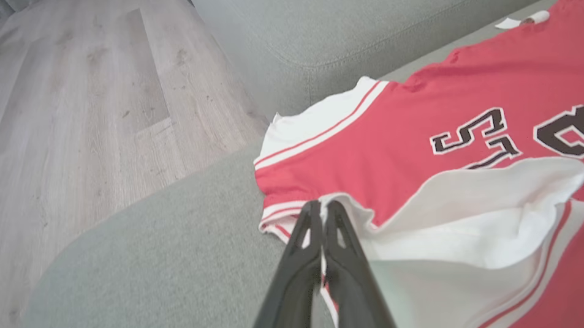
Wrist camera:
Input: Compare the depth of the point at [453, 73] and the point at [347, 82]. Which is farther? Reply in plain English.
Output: In this photo, of the point at [453, 73] and the point at [347, 82], the more distant one is the point at [347, 82].
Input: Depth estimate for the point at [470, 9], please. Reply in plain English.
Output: The distance between the lens and the point at [470, 9] is 45.8 centimetres.
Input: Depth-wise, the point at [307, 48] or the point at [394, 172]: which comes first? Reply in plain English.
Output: Comparing the point at [307, 48] with the point at [394, 172], the nearer to the camera is the point at [394, 172].
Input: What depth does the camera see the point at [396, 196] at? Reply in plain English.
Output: By my estimate, the point at [396, 196] is 21.0 centimetres from the camera.
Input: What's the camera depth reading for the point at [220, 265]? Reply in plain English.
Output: The image puts the point at [220, 265] at a depth of 22.8 centimetres.
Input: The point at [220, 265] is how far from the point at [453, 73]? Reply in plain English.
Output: The point at [453, 73] and the point at [220, 265] sit about 27.3 centimetres from each other.
